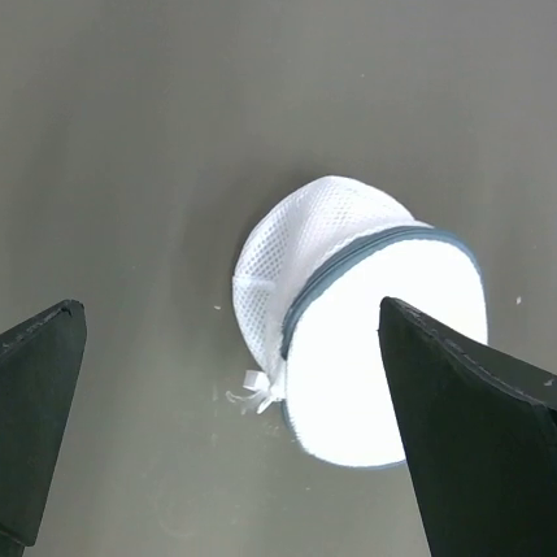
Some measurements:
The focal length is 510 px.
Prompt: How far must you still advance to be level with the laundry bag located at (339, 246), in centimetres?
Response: 10.9

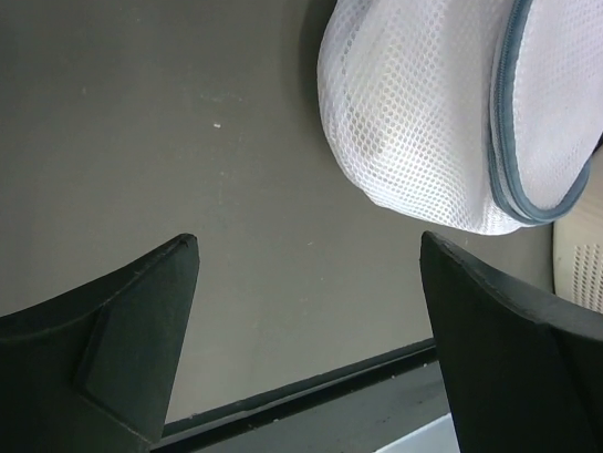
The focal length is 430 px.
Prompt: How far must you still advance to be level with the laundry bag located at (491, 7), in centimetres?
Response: 9.8

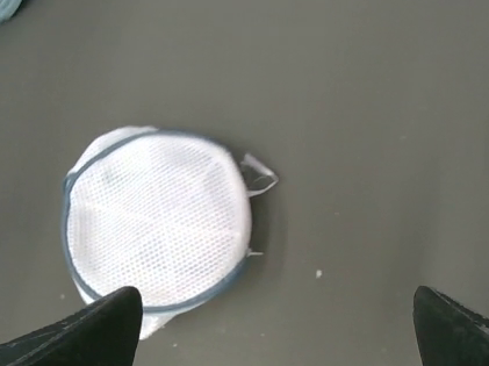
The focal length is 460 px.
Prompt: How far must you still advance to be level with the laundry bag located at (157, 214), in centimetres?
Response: 17.2

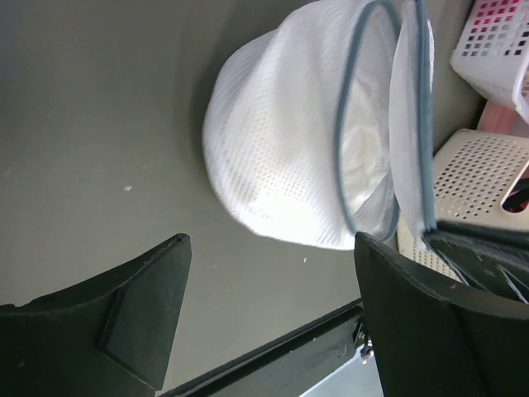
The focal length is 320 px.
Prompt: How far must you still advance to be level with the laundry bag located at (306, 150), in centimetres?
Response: 9.8

